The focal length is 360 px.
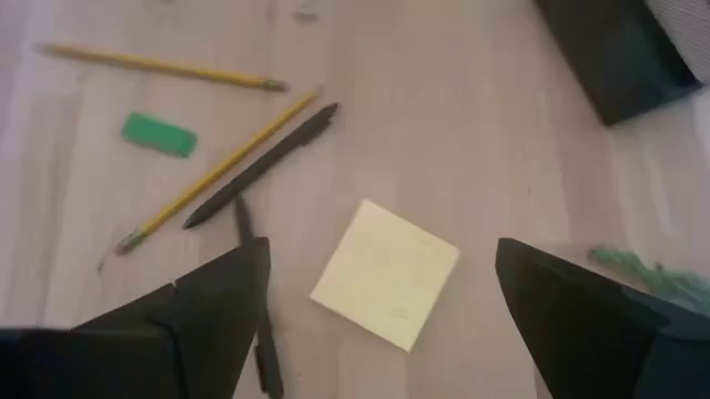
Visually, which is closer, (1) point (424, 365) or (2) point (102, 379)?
(2) point (102, 379)

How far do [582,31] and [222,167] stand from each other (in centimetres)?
32.5

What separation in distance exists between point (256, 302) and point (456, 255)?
0.604ft

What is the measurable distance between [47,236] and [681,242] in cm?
48.1

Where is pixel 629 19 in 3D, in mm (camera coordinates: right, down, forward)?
(264, -170, 341)

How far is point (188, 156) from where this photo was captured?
0.866 ft

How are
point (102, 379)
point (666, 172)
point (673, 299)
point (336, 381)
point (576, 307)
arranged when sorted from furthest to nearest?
point (666, 172), point (673, 299), point (336, 381), point (576, 307), point (102, 379)

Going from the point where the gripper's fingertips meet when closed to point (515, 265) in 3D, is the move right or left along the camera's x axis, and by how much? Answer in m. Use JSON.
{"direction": "right", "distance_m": 0.034}

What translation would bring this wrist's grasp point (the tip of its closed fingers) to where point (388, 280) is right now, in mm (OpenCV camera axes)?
(13, 39, 137)

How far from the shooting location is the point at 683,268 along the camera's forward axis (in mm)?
287

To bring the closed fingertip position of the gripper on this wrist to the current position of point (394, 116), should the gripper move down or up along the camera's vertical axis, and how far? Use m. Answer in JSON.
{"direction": "up", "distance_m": 0.083}

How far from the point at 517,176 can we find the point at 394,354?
0.554 ft

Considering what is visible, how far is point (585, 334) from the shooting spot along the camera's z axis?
2.86 inches

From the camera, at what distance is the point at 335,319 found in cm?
25.0

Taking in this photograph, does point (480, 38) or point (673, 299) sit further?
point (480, 38)

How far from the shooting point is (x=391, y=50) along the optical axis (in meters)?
0.306

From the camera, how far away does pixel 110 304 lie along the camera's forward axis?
236mm

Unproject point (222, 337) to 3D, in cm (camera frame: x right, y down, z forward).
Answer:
(-2.8, 3.0, 7.5)

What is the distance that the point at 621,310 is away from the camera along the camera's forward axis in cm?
6.4

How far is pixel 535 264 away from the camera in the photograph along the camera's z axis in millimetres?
88

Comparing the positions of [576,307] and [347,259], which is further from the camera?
[347,259]

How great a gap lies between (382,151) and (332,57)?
0.299ft

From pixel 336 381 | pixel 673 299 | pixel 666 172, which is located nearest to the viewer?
pixel 336 381

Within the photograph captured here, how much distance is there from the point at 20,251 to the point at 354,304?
0.743 ft

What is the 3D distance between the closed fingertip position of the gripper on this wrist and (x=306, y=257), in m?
0.157

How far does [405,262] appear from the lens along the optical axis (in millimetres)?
248

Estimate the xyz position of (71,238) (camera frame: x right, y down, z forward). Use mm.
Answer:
(-193, 29, 244)
